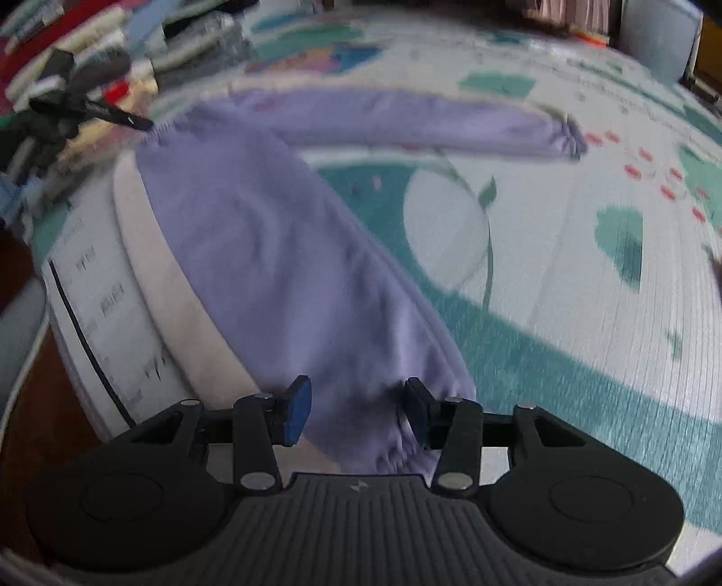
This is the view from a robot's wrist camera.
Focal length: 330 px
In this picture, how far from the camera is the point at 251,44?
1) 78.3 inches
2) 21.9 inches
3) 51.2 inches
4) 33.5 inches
2

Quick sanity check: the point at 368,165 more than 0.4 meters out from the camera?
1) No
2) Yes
1

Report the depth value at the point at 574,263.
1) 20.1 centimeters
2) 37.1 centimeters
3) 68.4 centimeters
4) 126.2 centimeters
1

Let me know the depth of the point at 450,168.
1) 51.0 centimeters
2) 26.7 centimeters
2

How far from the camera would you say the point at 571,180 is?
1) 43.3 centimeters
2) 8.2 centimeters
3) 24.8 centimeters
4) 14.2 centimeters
3

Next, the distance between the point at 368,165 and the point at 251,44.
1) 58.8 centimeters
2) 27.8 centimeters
1

